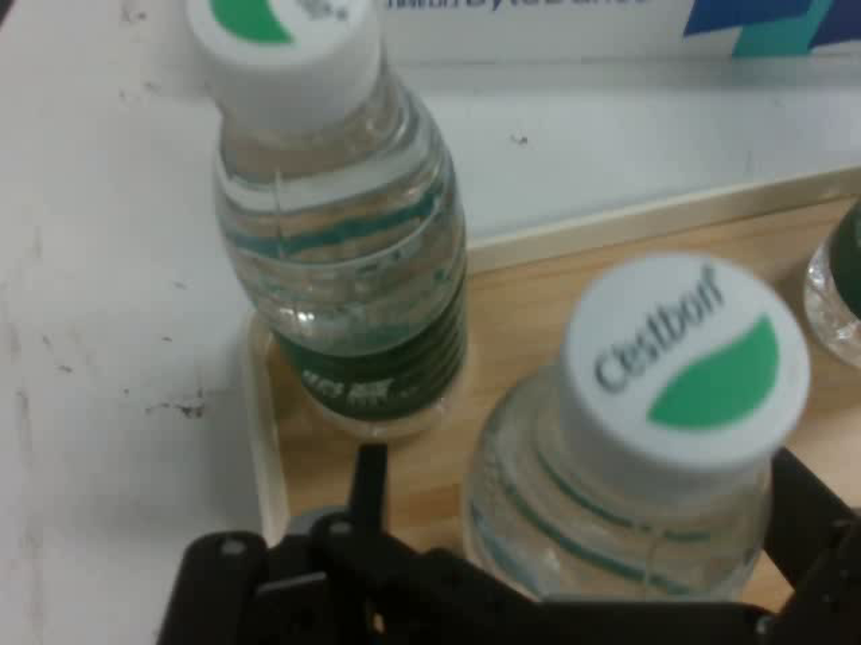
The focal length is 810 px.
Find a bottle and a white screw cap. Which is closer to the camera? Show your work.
Bottle: at (339, 200), depth ≈ 16.4 cm
White screw cap: at (291, 66), depth ≈ 13.2 cm
Comparison: 13.2 < 16.4
Closer to the camera: white screw cap
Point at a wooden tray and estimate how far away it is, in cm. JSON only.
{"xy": [521, 305], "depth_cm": 31.4}
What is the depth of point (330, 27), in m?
0.133
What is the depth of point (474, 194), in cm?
33.7
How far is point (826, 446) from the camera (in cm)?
29.0
